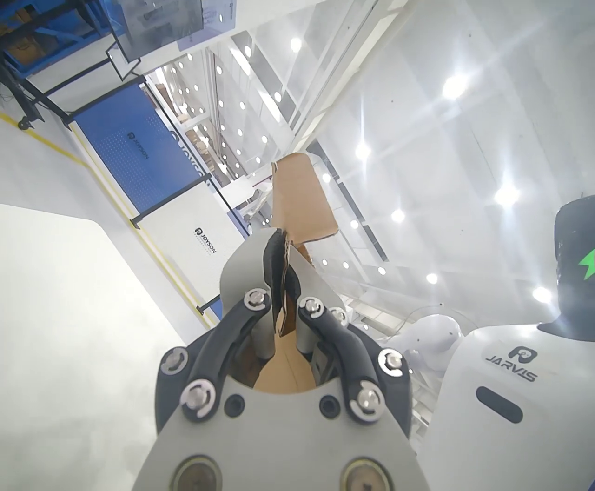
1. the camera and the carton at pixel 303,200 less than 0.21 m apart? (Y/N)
Y
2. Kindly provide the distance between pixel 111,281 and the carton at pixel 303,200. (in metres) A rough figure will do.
0.5 m
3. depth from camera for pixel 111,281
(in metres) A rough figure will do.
0.5 m
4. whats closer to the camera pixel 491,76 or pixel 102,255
pixel 102,255
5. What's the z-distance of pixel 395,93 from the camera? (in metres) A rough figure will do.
3.5 m
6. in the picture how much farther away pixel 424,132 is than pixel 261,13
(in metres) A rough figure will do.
0.8 m
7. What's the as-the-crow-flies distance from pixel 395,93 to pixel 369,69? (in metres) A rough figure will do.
0.6 m
